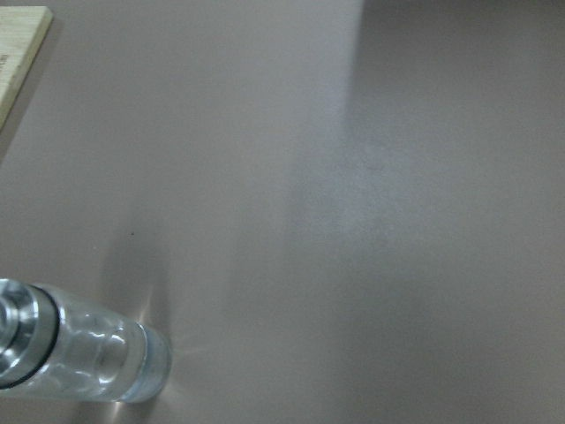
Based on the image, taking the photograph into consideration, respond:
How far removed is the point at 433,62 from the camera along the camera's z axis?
1.452 feet

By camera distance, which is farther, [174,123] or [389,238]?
[174,123]

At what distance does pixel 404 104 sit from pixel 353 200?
0.123 meters

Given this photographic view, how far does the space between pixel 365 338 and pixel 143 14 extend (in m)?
0.470

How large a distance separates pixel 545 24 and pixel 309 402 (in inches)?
18.27

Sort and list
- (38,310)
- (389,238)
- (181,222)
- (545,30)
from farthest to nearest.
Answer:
(545,30) > (181,222) > (389,238) > (38,310)

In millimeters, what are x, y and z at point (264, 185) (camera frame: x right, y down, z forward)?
(-19, -25, 404)

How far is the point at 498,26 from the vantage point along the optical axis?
0.453 m

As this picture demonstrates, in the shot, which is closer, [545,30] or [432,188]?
[432,188]

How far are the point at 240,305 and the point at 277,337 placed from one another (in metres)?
0.043

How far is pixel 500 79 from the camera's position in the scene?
1.396 ft

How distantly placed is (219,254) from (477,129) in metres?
0.281

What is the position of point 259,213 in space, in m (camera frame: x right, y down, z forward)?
(-0.024, 0.002, 0.392)

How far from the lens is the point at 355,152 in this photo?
0.408 meters

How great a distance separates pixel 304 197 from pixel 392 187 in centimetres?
8.4

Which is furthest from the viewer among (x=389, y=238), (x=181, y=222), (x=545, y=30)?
(x=545, y=30)

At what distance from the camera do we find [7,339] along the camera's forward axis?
0.634 ft

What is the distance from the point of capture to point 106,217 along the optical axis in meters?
0.408

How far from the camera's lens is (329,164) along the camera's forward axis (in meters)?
0.406

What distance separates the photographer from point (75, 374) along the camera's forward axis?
0.758ft

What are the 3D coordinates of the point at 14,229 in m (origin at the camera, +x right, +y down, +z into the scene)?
(-0.274, 0.019, 0.414)

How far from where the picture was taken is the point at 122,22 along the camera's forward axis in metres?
0.518

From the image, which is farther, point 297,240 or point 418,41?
point 418,41
